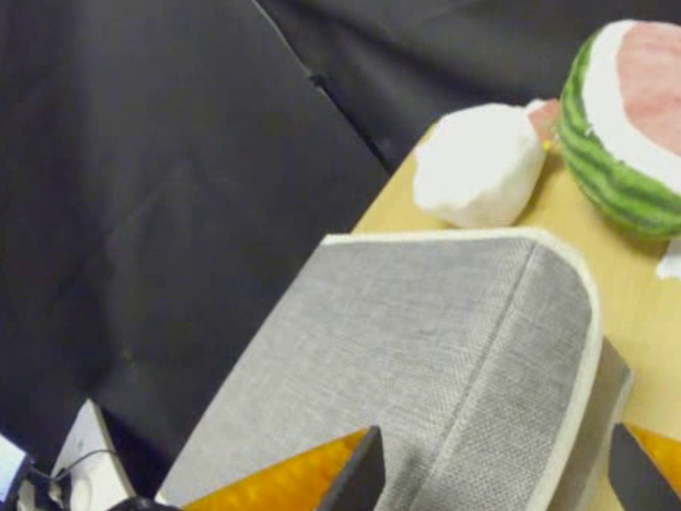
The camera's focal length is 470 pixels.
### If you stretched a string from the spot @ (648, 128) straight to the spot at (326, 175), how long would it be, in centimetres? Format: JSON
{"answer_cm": 83.7}

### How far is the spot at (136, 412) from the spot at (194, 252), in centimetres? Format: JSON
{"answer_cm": 47.8}

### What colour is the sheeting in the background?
The sheeting is black.

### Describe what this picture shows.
A gripper with orange fingers is over a table holding a boxy item, a rounded white plush-like object and a watermelon-like object, with dark sheeting behind.

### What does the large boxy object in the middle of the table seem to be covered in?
It seems to be covered in woven fabric.

